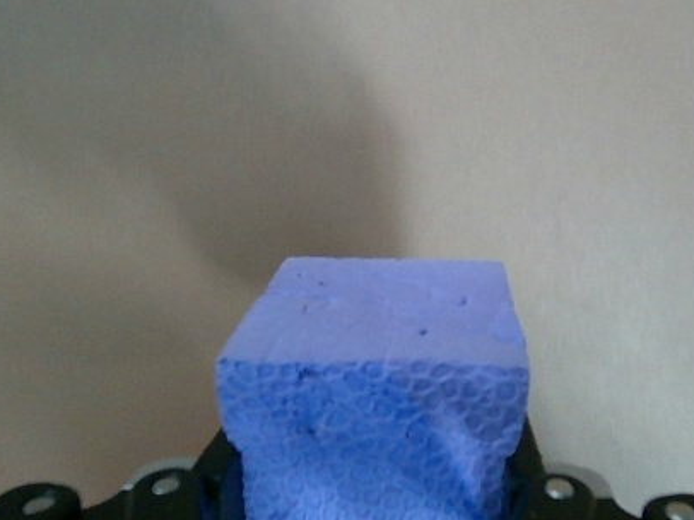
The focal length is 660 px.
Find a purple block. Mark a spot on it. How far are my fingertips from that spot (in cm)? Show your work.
Where the fingertips would meet: pixel (382, 449), depth ≈ 16.4 cm
Purple block: pixel (375, 375), depth ≈ 12.1 cm
Forward = object depth − fingertip depth = 12.1 − 16.4 = -4.3 cm
Right of the fingertips ≈ 0.1 cm
Down from the fingertips ≈ -3.0 cm
Total distance = √(forward² + right² + down²) = √((-4.3)² + 0.1² + (-3.0)²) = 5.2 cm
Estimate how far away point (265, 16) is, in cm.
24.1
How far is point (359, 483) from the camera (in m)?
0.127
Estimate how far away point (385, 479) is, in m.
0.126
